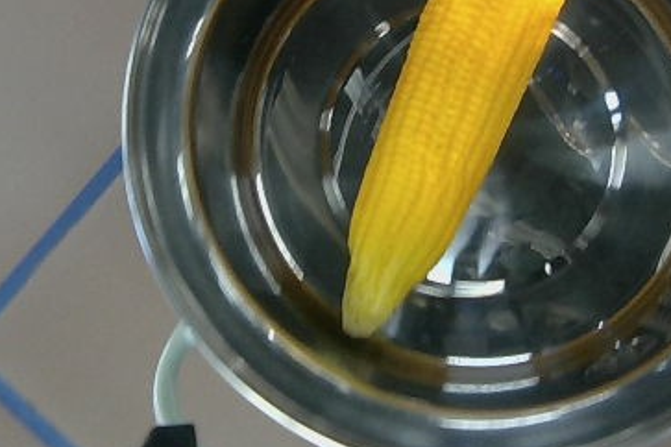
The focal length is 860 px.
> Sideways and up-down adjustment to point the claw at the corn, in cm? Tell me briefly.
Move the gripper 1.4 centimeters to the right and 4.9 centimeters up.
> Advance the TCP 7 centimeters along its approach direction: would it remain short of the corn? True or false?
True.
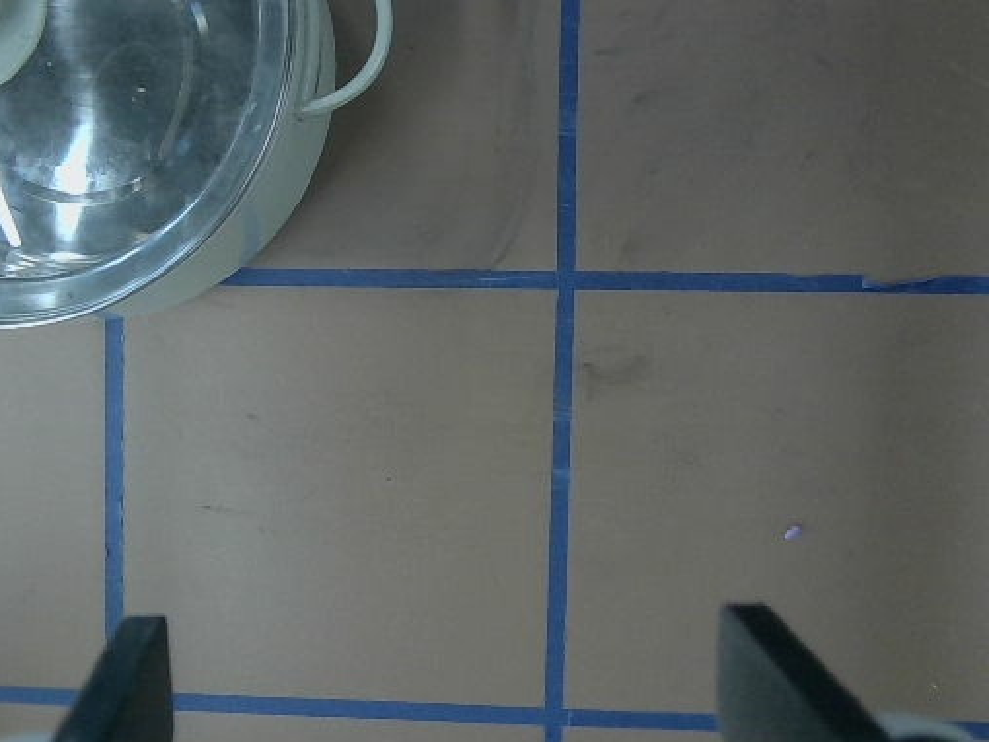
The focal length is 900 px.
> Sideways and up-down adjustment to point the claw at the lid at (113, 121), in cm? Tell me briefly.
Move the gripper 13.6 centimeters to the left and 11.6 centimeters up.
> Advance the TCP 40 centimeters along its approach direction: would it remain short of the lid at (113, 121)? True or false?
False.
